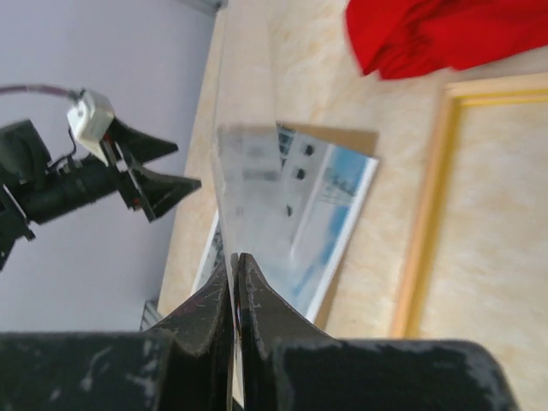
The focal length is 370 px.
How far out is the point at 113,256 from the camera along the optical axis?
83.4 cm

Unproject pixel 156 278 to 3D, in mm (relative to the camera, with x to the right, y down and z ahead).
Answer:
(-299, 186, 918)

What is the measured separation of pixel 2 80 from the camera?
63.1cm

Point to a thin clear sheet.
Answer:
(248,128)

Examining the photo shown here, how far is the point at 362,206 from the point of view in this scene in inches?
18.74

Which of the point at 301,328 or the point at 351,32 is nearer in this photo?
the point at 301,328

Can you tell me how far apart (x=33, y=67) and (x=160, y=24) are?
0.905 ft

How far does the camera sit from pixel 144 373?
0.100 feet

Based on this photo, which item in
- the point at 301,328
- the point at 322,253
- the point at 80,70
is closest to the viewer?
the point at 301,328

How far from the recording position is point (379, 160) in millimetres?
464

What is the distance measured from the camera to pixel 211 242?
719 millimetres

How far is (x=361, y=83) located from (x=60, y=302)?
29.57 inches

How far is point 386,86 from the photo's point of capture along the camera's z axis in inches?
18.47

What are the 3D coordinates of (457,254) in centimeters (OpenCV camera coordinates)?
(18.5, 5.0, 38.6)

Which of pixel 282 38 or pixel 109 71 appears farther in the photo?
pixel 109 71

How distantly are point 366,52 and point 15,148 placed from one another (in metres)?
0.405

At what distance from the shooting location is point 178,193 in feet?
1.576

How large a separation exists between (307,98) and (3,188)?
1.375 ft
